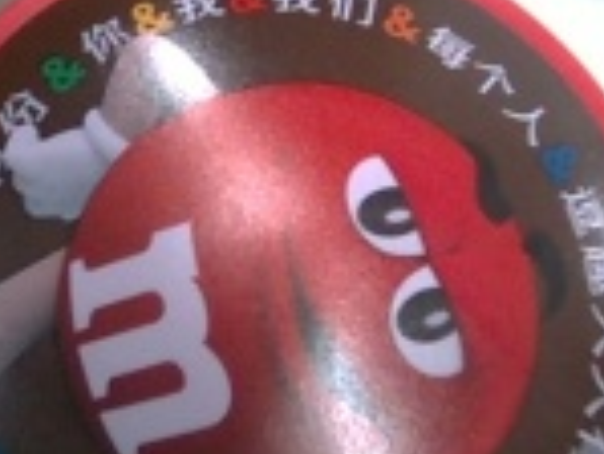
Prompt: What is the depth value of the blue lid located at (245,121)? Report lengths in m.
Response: not in frame

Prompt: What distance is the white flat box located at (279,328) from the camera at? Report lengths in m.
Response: not found

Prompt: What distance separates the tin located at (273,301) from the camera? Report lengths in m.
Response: about 0.07 meters

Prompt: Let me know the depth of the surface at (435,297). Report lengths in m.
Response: about 0.07 meters

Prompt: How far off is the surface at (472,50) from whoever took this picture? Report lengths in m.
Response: about 0.07 meters

